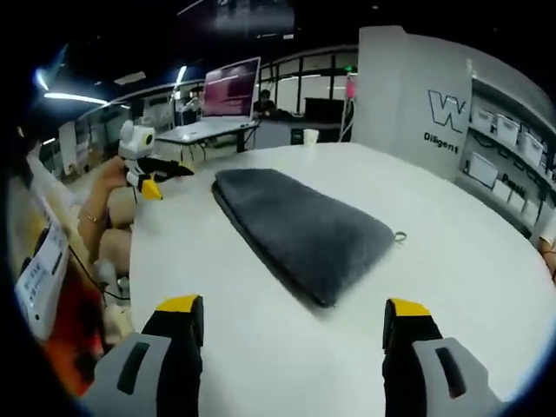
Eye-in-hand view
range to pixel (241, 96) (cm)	52.3
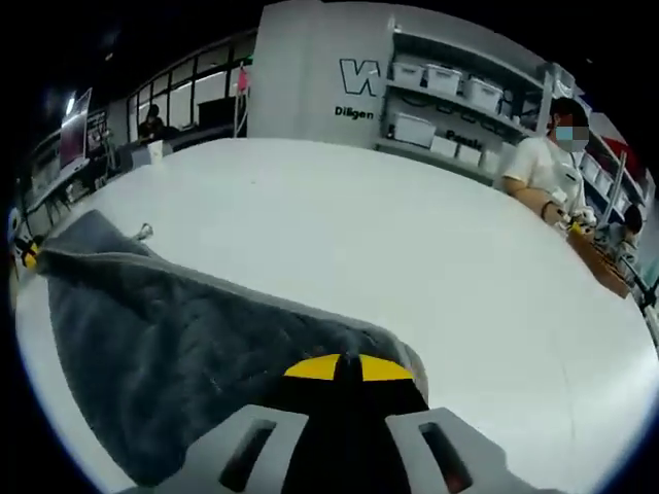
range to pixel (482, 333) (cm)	15.8
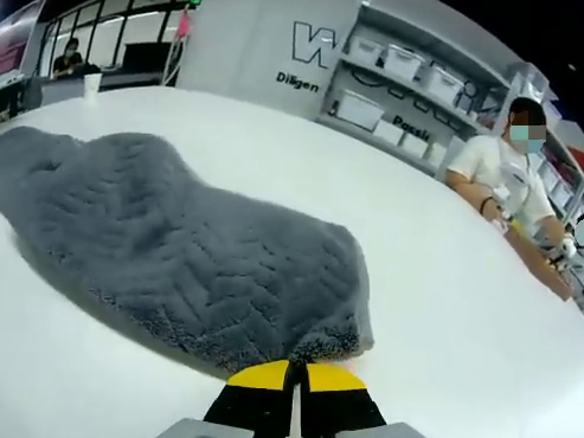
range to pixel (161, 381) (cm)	8.6
